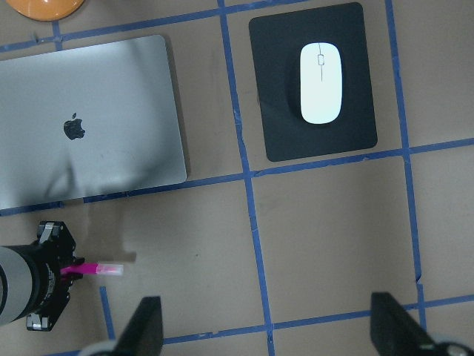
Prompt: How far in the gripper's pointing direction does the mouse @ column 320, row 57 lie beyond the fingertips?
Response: Close to 0.333 m.

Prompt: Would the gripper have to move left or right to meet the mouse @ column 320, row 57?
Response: From what I can see, right.

